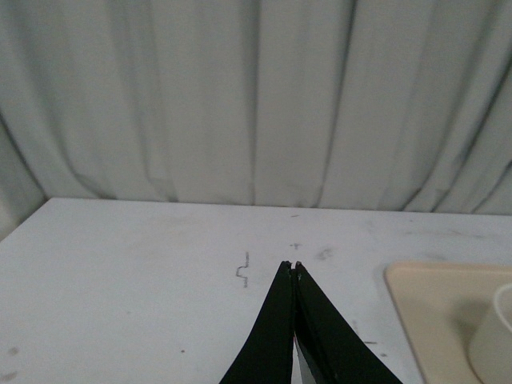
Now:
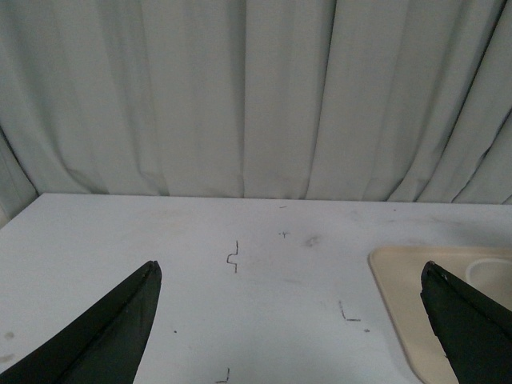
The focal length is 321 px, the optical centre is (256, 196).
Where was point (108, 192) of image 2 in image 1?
[116, 197]
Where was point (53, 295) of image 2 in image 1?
[58, 308]
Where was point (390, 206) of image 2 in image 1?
[407, 216]
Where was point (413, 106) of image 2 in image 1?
[434, 113]
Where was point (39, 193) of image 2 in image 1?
[47, 197]
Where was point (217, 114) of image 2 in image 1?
[228, 120]
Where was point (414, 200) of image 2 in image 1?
[432, 210]
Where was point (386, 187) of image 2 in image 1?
[402, 196]
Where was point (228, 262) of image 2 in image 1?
[238, 275]
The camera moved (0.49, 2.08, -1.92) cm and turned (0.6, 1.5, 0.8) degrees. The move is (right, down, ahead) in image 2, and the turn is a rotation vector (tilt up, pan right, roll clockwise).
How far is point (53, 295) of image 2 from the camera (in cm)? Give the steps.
Same point in image 1: (58, 308)
Lens distortion: small
With the camera's turn undone = (58, 308) rotated by (-0.6, -1.5, -0.8) degrees = (47, 317)
Parallax in y = 317 - 295 = 22 px
Pixels from centre = 317 - 196 = 121 px
Depth = (focal length × move down - pixels from centre × move ahead) / parallax = (321 × 2.08 - 121 × (-1.92)) / 22 = (667.68 - (-232.32)) / 22 = 900 / 22 = 40.9 cm
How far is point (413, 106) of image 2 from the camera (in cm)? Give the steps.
Same point in image 1: (434, 113)
Lens distortion: small
With the camera's turn undone = (434, 113) rotated by (-0.6, -1.5, -0.8) degrees = (422, 115)
Parallax in x = 422 - 413 = 9 px, too small to triangulate
Depth by eye ≈ 50.3 cm
